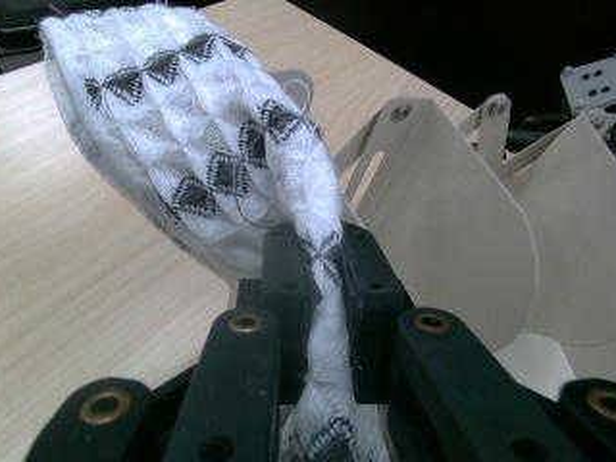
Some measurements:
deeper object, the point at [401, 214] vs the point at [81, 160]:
point at [81, 160]
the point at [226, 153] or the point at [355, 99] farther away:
point at [355, 99]
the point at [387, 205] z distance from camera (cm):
22
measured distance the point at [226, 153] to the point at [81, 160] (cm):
27
